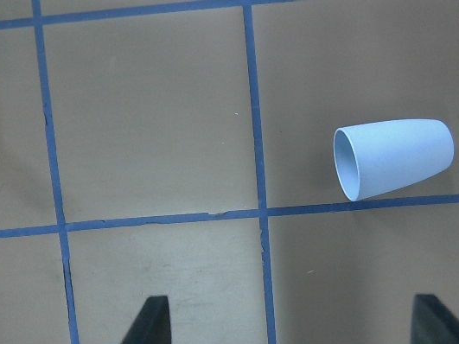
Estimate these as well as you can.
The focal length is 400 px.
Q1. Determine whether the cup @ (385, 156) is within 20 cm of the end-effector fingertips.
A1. No

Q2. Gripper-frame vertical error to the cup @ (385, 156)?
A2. Up 3.8 cm

